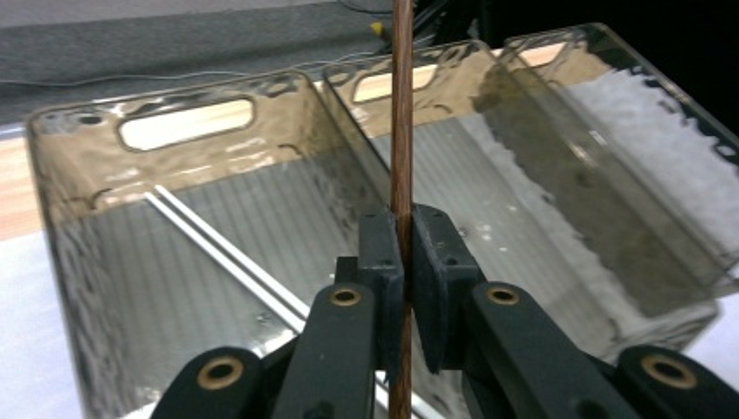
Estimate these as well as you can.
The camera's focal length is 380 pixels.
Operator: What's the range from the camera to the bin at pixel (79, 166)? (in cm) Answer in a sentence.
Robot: The estimated depth of the bin at pixel (79, 166) from the camera is 23.1 centimeters.
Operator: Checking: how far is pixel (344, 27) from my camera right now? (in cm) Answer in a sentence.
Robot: From the lens, pixel (344, 27) is about 143.0 centimeters away.
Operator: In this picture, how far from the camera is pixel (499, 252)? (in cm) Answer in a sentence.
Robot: In camera coordinates, pixel (499, 252) has a depth of 30.6 centimeters.
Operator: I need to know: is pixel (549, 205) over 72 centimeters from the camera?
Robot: No.
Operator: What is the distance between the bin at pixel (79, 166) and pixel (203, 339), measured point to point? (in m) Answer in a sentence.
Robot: A straight line from the bin at pixel (79, 166) to pixel (203, 339) would be 0.131 meters long.
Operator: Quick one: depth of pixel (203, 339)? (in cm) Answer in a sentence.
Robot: In this image, the depth of pixel (203, 339) is roughly 22.2 centimeters.
